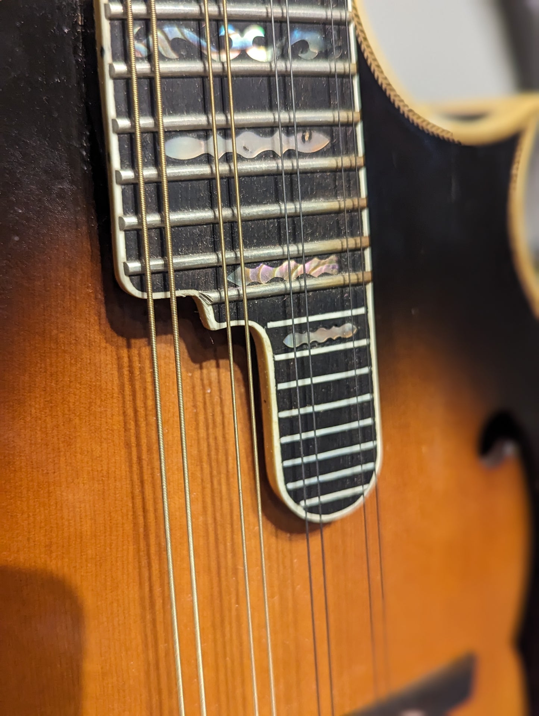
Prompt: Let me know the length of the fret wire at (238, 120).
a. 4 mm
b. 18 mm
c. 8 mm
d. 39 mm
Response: d

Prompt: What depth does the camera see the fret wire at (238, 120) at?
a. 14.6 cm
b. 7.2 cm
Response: a

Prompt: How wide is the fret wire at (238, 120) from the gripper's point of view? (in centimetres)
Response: 0.2 cm

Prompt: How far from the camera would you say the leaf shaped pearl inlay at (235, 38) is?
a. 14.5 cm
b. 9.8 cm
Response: a

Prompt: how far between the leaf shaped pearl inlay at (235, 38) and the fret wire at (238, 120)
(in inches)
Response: 0.5 in

